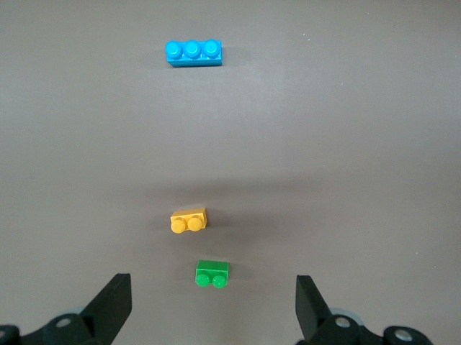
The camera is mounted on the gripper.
What camera-frame translation would place the green two-stud brick at 210,272 exactly where the block at 192,53 is (left/right, up/down, forward/back)? (Unit: centimeters) Roughly is fine. Positive means left and down and forward. Answer in JSON.
Answer:
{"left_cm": 2, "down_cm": -39, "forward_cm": -8}
From what you can see, is the green two-stud brick at 210,272 narrow enough to fit between fingers opened to 2 centimeters? Answer in JSON.
Answer:
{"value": false}
